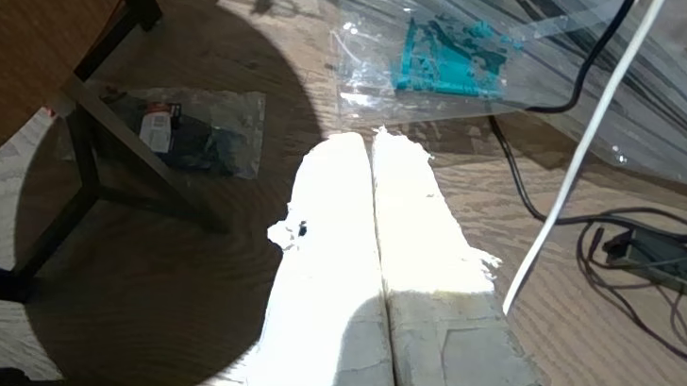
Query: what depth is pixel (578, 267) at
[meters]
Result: 0.671 m.
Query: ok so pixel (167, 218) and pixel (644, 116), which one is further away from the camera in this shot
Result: Pixel (167, 218).
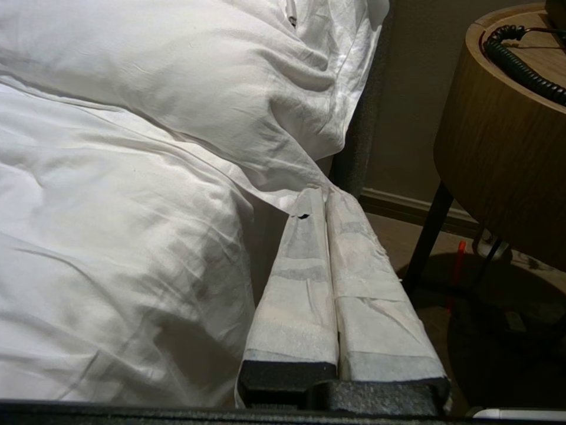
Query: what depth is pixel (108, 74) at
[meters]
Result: 0.342 m.
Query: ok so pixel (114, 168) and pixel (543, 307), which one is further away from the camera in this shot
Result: Pixel (543, 307).
